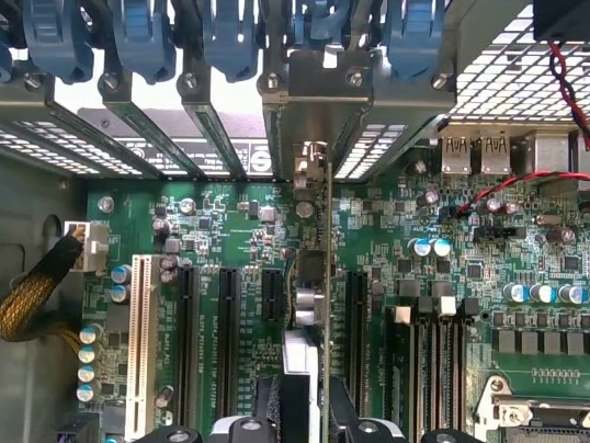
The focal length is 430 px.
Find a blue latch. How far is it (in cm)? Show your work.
Location: (146, 38)
Edges: (115, 39), (169, 31)
Span in the image = √((169 - 115)² + (39 - 31)²) = 55 px
Physical span ≈ 1.2 cm
Depth = focal length × physical span / span in the image = 430 × 1.2 / 55 = 9.4 cm
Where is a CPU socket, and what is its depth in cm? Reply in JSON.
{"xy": [564, 420], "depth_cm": 20.1}
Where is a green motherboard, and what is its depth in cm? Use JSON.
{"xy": [223, 214], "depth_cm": 21.9}
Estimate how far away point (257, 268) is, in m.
0.22
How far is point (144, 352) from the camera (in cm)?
20.5
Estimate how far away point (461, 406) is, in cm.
20.4
